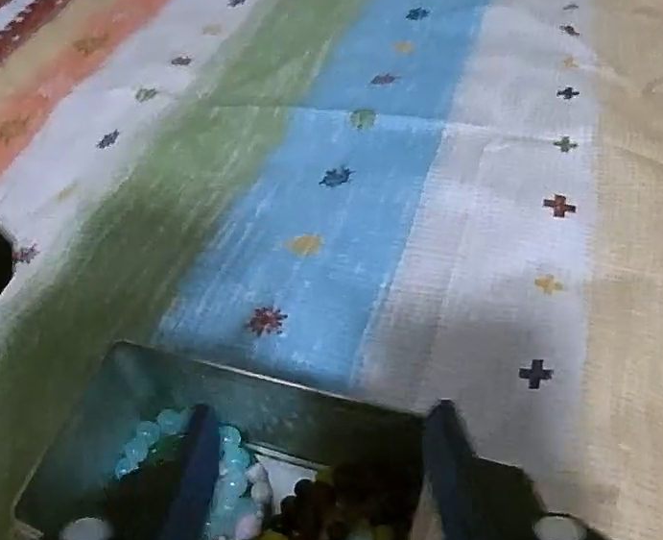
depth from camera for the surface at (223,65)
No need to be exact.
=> Approx. 19 in
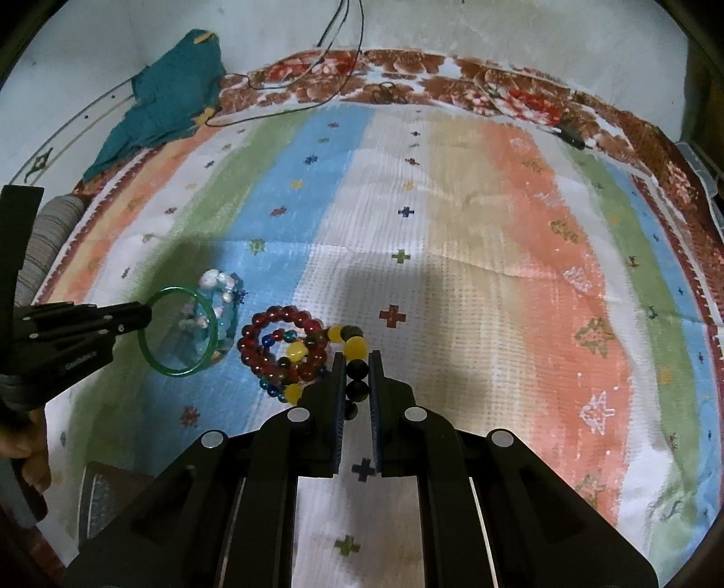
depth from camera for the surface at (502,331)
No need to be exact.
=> Approx. 8 in
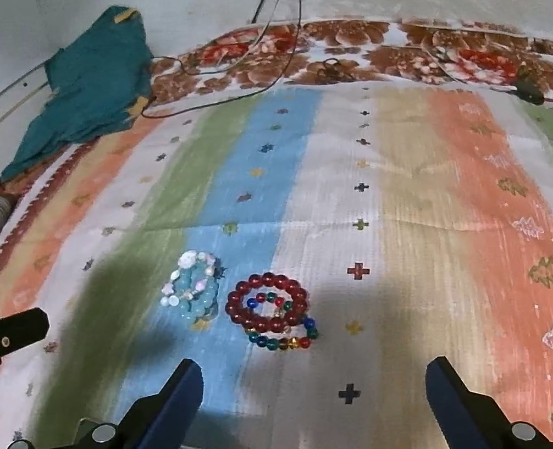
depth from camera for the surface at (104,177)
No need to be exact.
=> Approx. 22 in
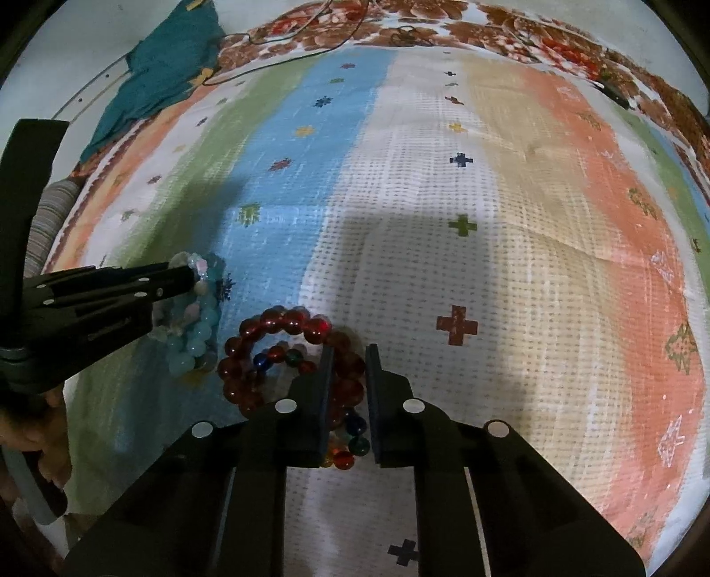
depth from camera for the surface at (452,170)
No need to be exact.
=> Approx. 7 in
